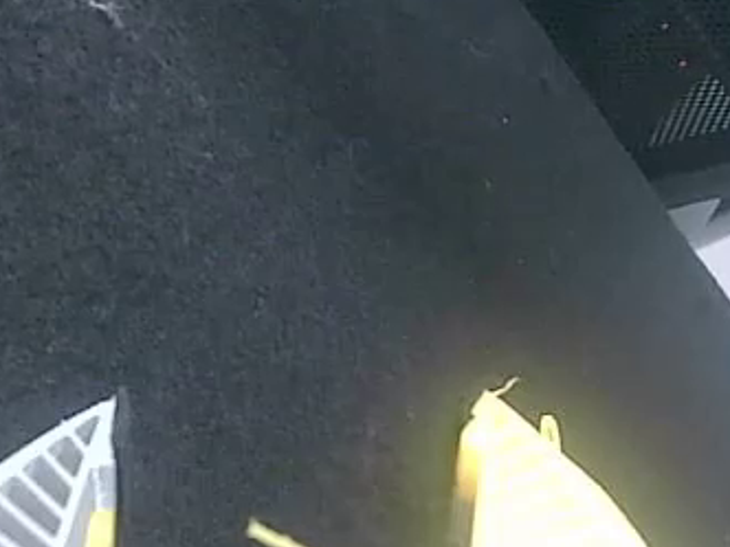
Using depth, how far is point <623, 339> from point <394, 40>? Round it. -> 13 cm
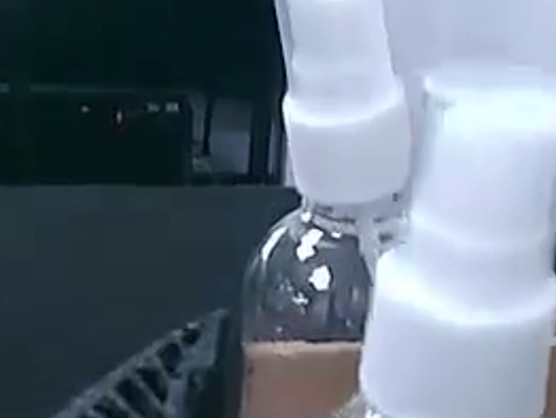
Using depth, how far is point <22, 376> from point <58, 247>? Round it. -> 8 cm
